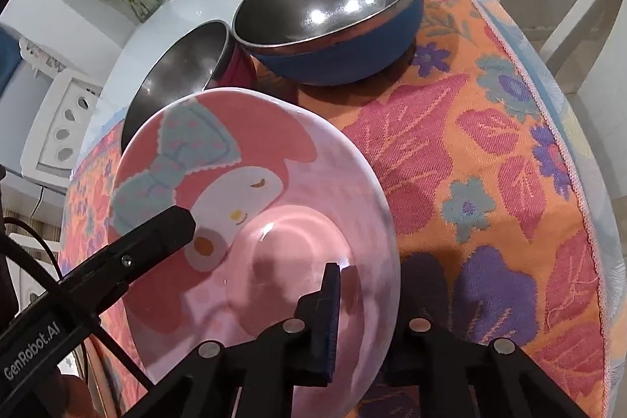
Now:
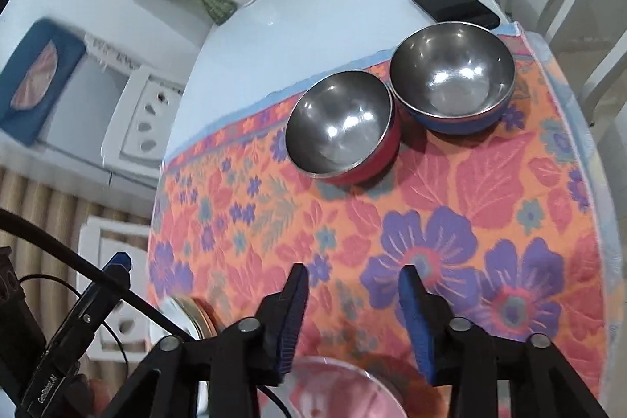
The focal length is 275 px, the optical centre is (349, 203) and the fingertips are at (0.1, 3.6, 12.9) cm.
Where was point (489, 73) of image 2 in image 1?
out of view
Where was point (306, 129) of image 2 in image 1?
[145, 106]
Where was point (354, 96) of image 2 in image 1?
[202, 56]
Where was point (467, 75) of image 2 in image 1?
[354, 7]
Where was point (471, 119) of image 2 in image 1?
[337, 40]
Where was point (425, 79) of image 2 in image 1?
[292, 20]
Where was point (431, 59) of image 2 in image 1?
out of view
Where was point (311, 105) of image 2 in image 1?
[151, 78]
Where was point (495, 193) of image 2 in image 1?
[402, 172]
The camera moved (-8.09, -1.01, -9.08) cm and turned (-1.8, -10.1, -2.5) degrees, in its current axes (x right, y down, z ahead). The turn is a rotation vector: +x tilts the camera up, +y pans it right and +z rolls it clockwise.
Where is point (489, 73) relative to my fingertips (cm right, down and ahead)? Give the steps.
Match in image 1: out of view, so can't triangulate
Depth by eye ≈ 21.4 cm
Right of the camera ≈ 13.1 cm
Down from the camera ≈ -12.2 cm
From the fingertips = (right, down, depth) − fingertips = (13.1, -12.2, 21.4) − (0.1, 3.6, 12.9) = (13.0, -15.8, 8.5) cm
Would closing now pinch that exact spot? no
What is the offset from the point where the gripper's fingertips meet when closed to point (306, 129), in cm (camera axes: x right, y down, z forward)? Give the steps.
Match in image 1: (145, 106)
Lens distortion: too large to triangulate
Depth by eye ≈ 29.2 cm
Right of the camera ≈ -4.7 cm
Down from the camera ≈ -8.0 cm
From the fingertips = (right, down, depth) − fingertips = (-4.7, -8.0, 29.2) − (0.1, 3.6, 12.9) = (-4.8, -11.6, 16.3) cm
Would closing now pinch that exact spot? no
